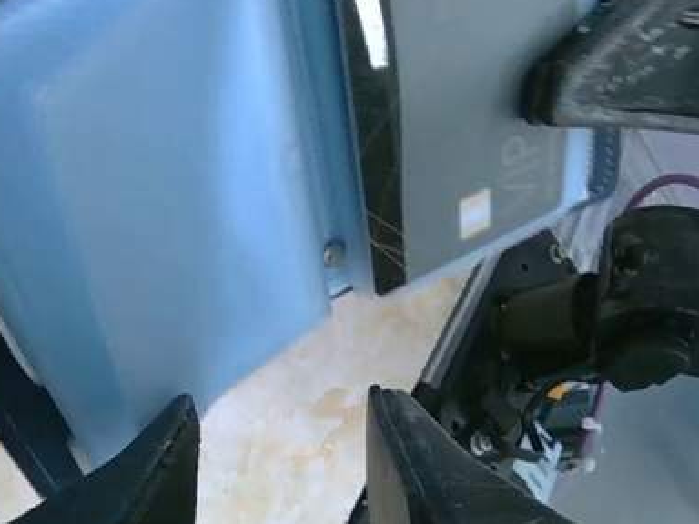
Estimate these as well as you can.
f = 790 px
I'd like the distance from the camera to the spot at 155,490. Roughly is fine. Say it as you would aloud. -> Ninety-three millimetres.
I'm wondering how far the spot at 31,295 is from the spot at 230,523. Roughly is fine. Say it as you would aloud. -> Two hundred fifty-three millimetres.
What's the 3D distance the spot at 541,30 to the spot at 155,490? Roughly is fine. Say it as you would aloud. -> One hundred fourteen millimetres.
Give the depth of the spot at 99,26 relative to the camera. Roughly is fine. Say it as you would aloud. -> One hundred seven millimetres.
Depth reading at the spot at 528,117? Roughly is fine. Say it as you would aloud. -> One hundred sixty-eight millimetres.
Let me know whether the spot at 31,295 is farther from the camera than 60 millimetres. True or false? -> True.
